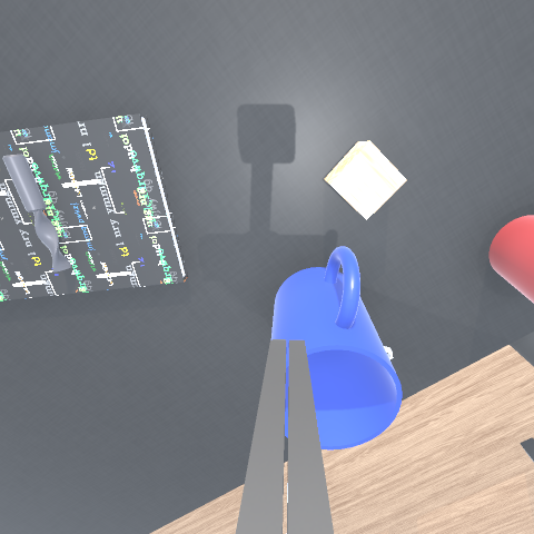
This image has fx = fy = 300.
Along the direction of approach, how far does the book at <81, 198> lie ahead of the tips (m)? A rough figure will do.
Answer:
Roughly 0.14 m.
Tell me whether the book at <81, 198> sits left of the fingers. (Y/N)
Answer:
Y.
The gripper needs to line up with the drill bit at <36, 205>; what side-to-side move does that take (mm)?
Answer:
Left 188 mm.
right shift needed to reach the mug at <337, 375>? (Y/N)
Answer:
Y.
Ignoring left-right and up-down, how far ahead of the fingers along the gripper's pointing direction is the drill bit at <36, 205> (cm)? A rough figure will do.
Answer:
Roughly 13 cm.
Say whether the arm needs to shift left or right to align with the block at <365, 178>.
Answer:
Right.
